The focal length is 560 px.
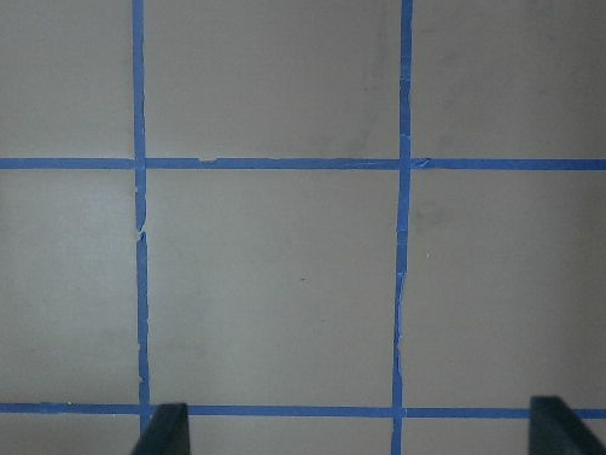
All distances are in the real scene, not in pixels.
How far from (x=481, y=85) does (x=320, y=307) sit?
0.829 ft

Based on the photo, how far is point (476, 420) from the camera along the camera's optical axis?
54.4 centimetres

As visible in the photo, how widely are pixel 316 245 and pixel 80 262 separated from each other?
224 mm

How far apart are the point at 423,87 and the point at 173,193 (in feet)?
0.818

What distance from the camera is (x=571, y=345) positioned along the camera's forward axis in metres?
0.531

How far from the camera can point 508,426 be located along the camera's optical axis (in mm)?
543

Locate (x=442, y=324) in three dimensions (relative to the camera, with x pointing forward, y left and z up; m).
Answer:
(0.532, -0.132, -0.092)

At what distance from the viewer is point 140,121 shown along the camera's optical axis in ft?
1.687

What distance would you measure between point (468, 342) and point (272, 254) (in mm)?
205

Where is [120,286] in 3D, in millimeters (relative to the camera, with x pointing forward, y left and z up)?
(535, 173, -56)

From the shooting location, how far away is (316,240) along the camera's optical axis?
525 mm

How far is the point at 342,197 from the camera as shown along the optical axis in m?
0.519

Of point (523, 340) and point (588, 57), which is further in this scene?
point (523, 340)

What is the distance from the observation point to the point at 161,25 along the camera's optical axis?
1.649 ft

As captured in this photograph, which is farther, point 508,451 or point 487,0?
point 508,451

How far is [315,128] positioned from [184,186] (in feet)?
0.437

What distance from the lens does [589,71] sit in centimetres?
49.7

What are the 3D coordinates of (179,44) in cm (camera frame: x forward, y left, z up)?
(50.4, 11.2, 16.6)

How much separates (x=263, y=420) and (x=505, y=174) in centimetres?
32.8

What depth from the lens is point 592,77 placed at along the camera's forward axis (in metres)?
0.498
